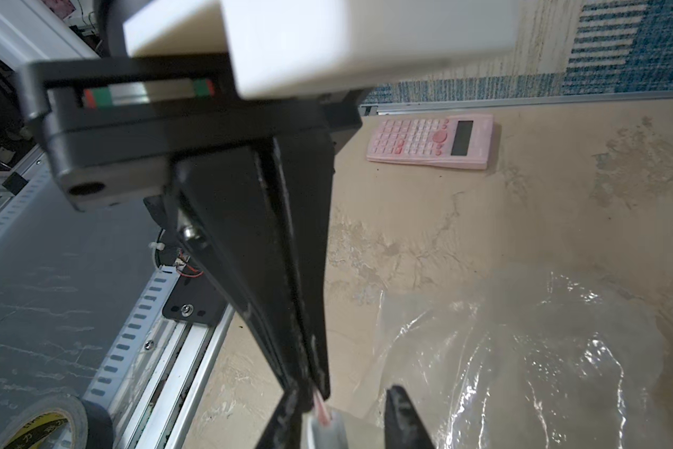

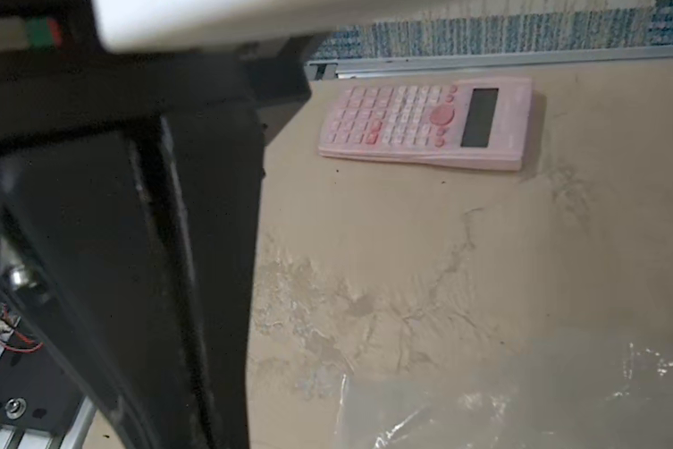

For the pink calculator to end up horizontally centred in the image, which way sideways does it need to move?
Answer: Left
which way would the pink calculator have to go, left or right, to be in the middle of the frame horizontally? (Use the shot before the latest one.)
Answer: Left
